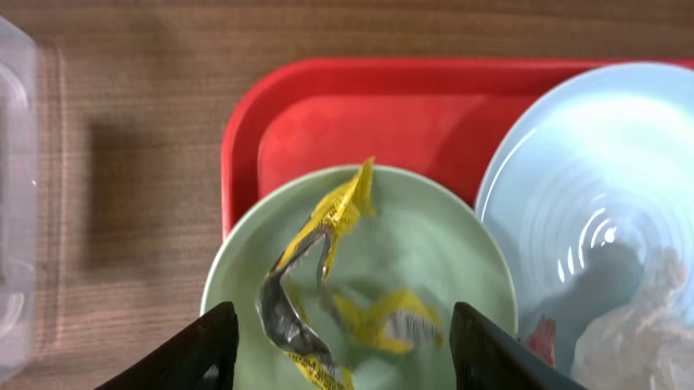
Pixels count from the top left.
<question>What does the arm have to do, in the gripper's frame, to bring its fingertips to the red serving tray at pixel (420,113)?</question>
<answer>Right 1.5 in, up 1.2 in and forward 4.5 in</answer>
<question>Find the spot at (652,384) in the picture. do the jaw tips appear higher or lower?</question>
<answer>Higher</answer>
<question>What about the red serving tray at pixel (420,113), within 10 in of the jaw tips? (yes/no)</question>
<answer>Yes</answer>
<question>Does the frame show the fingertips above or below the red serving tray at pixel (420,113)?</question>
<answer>Below</answer>
